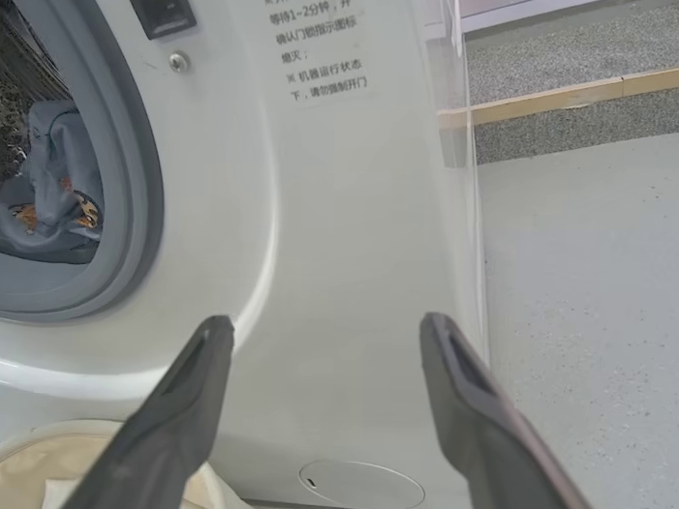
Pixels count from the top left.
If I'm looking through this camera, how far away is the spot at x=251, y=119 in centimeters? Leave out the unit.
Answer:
20.3
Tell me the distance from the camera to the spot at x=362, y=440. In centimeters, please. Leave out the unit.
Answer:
35.5
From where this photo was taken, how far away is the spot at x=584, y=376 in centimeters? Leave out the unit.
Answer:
53.9
